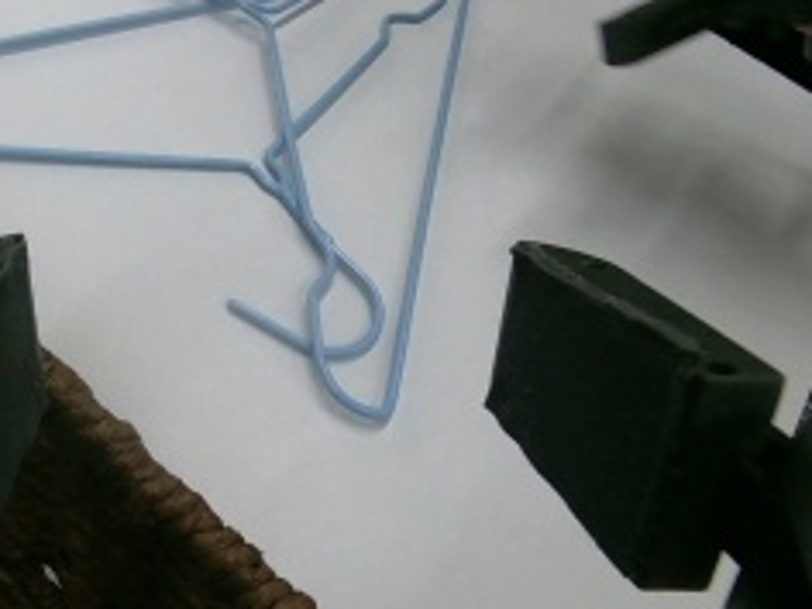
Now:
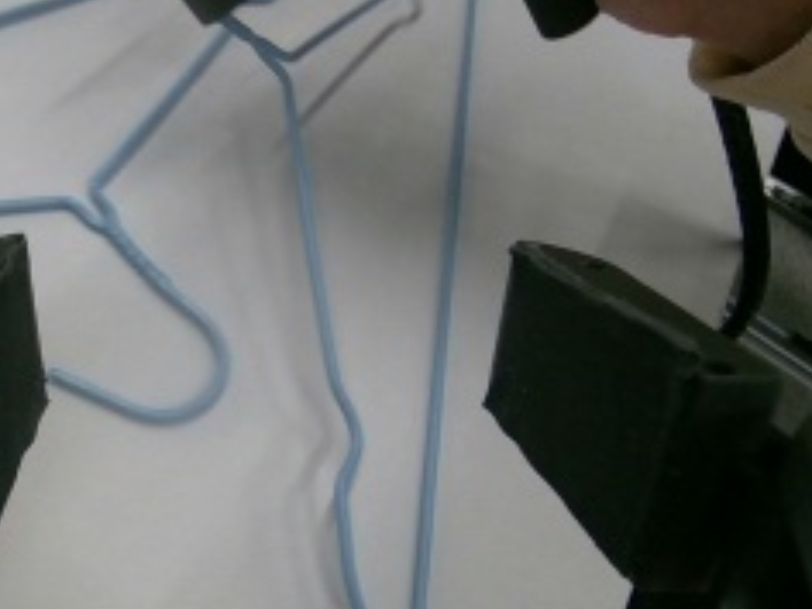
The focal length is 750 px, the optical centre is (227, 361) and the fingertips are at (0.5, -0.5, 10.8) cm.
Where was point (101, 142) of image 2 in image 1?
[276, 120]
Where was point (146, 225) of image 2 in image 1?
[314, 192]
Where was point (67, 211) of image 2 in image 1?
[245, 174]
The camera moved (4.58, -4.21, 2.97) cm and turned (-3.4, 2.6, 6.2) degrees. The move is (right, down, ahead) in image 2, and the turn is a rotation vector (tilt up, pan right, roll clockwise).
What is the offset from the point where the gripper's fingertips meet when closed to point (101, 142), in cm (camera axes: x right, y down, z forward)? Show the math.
In image 1: (276, 120)
Lens distortion: small
Without the rotation = (276, 120) rotated by (3.4, -2.6, -6.2) degrees = (213, 68)
Parallax in x = 213 − 101 = 112 px
Pixels from centre = 213 − 227 = -14 px
Depth = (focal length × move right − pixels from centre × move ahead) / parallax = (750 × 4.58 − (-14) × 2.97) / 112 = (3435 − (-41.58)) / 112 = 3476.58 / 112 = 31.0 cm
Right of the camera = (x − centre x) × depth / focal length = (101 − 227) × 31.0 / 750 = -5.2 cm
Down from the camera = (y − centre y) × depth / focal length = (142 − 361) × 31.0 / 750 = -9.1 cm
Offset = (right, down, depth) − fingertips = (-5.2, -9.1, 31.0) − (0.5, -0.5, 10.8) = (-5.7, -8.6, 20.2) cm
Between the fingers? no
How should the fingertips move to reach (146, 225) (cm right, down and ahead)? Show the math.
In image 1: (314, 192)
Lens distortion: small
Without the rotation = (314, 192) rotated by (3.4, -2.6, -6.2) degrees = (259, 139)
Parallax in x = 259 − 146 = 113 px
Pixels from centre = 259 − 227 = 32 px
Depth = (focal length × move right − pixels from centre × move ahead) / parallax = (750 × 4.58 − 32 × 2.97) / 113 = (3435 − 95.04) / 113 = 3339.96 / 113 = 29.6 cm
Right of the camera = (x − centre x) × depth / focal length = (146 − 227) × 29.6 / 750 = -3.2 cm
Down from the camera = (y − centre y) × depth / focal length = (225 − 361) × 29.6 / 750 = -5.4 cm
Offset = (right, down, depth) − fingertips = (-3.2, -5.4, 29.6) − (0.5, -0.5, 10.8) = (-3.7, -4.9, 18.8) cm
Between the fingers? no
